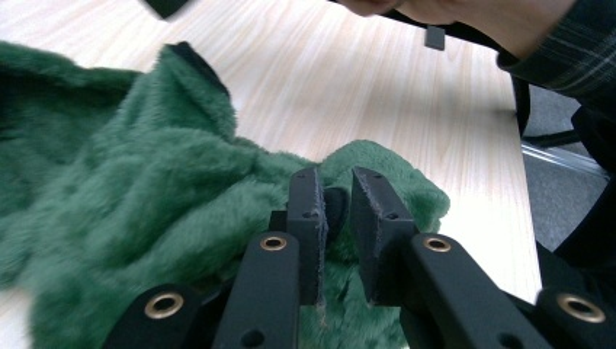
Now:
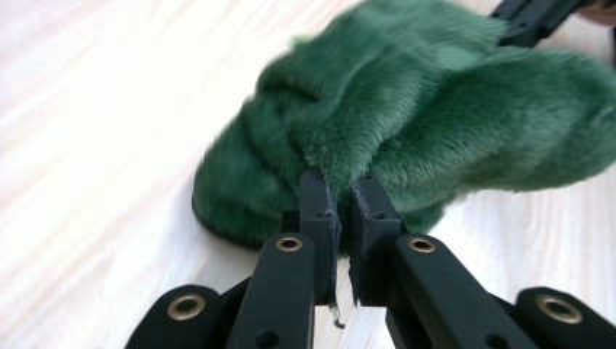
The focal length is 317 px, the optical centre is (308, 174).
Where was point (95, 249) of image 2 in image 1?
out of view
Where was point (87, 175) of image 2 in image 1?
out of view
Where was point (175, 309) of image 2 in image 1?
on the gripper
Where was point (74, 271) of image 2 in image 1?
out of view
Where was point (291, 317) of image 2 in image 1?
on the gripper
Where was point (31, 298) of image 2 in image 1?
out of view
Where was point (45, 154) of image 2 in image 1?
out of view
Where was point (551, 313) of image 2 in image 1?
on the gripper
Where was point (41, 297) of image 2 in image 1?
out of view
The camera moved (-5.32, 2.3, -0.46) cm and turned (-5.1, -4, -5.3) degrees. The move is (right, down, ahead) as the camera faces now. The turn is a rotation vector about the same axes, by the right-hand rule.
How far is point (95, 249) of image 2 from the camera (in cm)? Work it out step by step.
Same point in image 1: out of view, so can't triangulate
Estimated depth ≈ 14.7 cm
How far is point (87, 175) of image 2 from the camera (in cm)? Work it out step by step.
Same point in image 1: out of view, so can't triangulate
Estimated depth ≈ 16.6 cm
